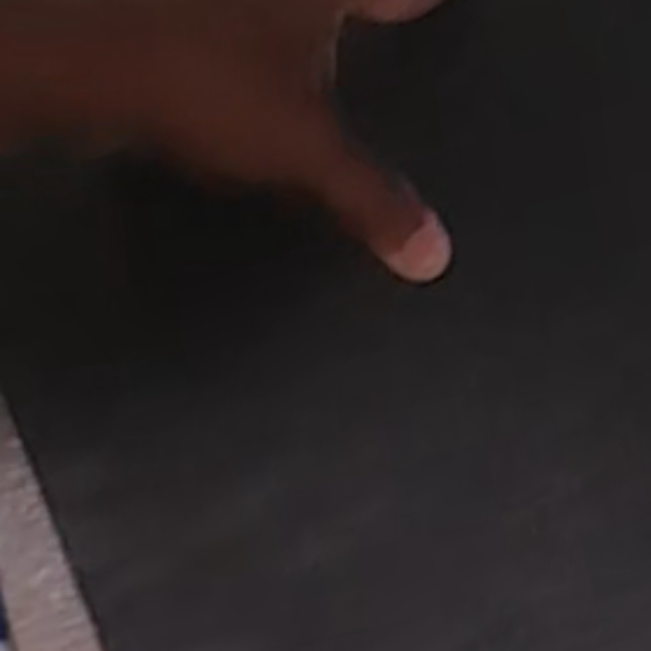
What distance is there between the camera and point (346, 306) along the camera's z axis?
0.433 meters

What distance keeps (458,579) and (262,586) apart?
57mm

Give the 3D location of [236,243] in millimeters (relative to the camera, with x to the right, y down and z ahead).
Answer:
(-26, -25, 427)

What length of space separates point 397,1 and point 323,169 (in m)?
0.072

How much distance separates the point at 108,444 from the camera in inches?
16.70

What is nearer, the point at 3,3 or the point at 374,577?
the point at 3,3

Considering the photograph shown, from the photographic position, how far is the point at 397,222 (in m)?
0.434

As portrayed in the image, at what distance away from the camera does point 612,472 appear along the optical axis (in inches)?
16.73

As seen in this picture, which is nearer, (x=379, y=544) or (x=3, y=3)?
(x=3, y=3)

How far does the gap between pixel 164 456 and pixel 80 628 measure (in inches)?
2.28

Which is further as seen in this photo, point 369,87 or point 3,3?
point 369,87

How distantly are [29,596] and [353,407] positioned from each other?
113mm

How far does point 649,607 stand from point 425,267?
122 mm

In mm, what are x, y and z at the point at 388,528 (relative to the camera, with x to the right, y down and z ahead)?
(19, 60, 421)

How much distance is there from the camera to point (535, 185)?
0.448m

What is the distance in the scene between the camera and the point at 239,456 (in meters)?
0.425

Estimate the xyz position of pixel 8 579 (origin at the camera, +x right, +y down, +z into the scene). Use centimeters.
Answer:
(-9.5, 7.6, 44.1)

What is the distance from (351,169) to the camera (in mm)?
432

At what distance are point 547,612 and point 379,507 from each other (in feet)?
0.190

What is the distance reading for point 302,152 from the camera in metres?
0.425

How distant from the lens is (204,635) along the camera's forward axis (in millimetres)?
410
